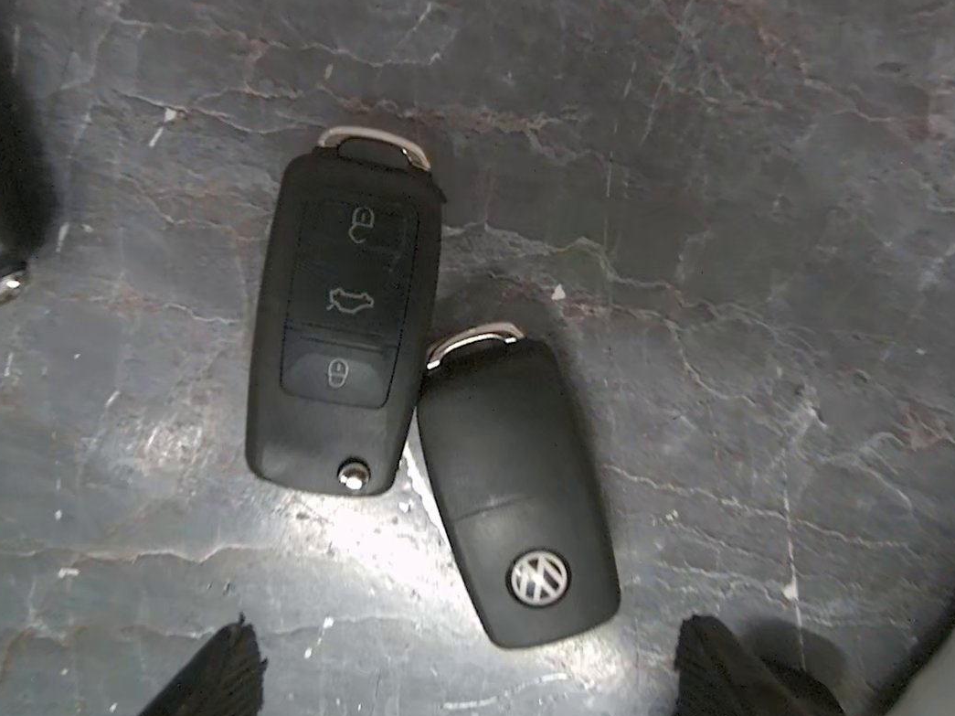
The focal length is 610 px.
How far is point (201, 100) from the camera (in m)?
0.124
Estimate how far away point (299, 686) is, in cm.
15.5
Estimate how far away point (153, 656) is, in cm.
15.2
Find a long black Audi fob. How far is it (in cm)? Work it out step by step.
Position in the image: (351, 265)
Opposite edges: (316, 492), (372, 129)
Size in the image = √((372 − 316)² + (492 − 129)²) = 367 px
Actual size ≈ 6.9 cm
Depth = focal length × actual size ÷ size in the image = 610 × 6.9 ÷ 367 = 11.5 cm
